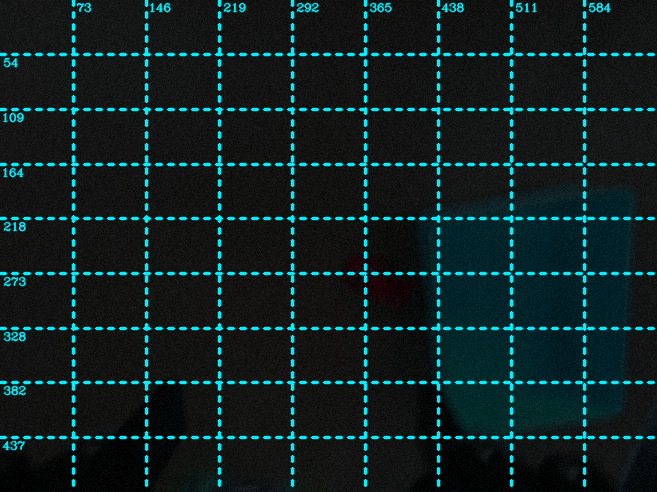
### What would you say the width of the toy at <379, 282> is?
Approximately 46 millimetres.

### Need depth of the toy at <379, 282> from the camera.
Approximately 547 millimetres.

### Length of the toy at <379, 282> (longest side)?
Approximately 108 millimetres.

